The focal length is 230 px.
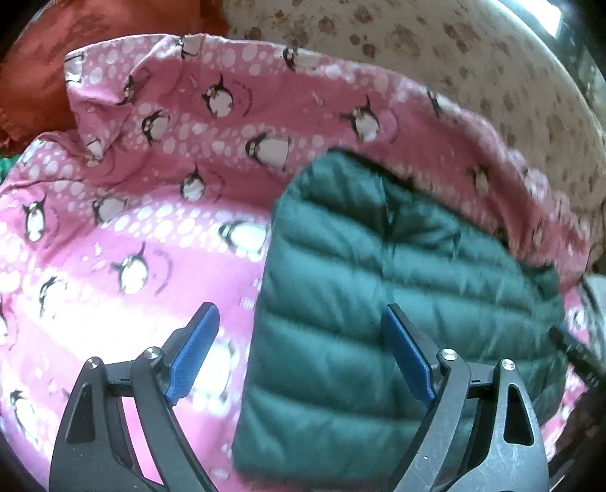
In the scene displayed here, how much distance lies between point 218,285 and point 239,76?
0.233m

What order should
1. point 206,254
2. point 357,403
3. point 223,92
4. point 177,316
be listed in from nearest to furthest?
point 357,403 → point 177,316 → point 206,254 → point 223,92

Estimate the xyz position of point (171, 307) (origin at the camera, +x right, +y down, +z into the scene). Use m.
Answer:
(-0.104, 0.048, 0.164)

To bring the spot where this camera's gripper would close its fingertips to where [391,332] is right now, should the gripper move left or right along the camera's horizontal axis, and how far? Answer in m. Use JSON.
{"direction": "right", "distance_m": 0.045}

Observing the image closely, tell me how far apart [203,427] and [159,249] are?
0.540ft

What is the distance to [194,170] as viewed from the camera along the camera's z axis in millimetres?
267

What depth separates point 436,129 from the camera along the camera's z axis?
0.737 ft

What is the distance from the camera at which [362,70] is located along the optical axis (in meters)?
0.217

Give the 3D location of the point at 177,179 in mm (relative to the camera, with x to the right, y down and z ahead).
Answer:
(-159, -89, 264)

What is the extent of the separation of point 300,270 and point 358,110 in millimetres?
218

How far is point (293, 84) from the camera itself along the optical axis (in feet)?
0.731

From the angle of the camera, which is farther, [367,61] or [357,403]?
[367,61]

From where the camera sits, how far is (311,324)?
0.396 ft

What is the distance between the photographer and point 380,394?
0.331ft

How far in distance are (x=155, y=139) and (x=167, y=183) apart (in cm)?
6.4

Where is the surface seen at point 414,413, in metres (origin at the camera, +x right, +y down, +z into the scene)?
(0.063, 0.092, 0.094)

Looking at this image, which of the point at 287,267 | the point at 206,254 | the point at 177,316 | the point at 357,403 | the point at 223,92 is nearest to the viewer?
the point at 357,403

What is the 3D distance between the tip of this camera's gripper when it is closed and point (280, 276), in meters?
0.022

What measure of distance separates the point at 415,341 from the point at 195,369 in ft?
0.295

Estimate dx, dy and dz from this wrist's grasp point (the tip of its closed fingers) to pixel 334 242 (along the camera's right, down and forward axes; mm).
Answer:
(22, -39, 13)

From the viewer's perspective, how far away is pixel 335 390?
10.2 centimetres

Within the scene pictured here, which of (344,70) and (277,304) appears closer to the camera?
(277,304)

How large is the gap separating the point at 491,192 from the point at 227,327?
36.8 centimetres

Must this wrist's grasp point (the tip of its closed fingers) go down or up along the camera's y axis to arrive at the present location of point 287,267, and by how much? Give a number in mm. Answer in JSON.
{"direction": "up", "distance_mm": 24}

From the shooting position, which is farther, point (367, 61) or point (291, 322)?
point (367, 61)

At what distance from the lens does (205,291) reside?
182 mm

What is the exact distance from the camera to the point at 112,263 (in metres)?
0.178
